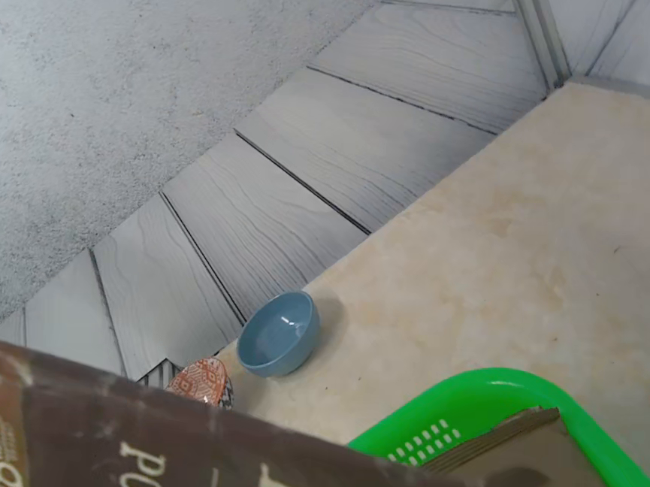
<question>Let me know whether the blue bowl exceeds 20 cm in width. (Y/N)</question>
<answer>N.</answer>
<question>Hey, which is nearer the camera, the blue bowl or the green basket?</question>
<answer>The green basket.</answer>
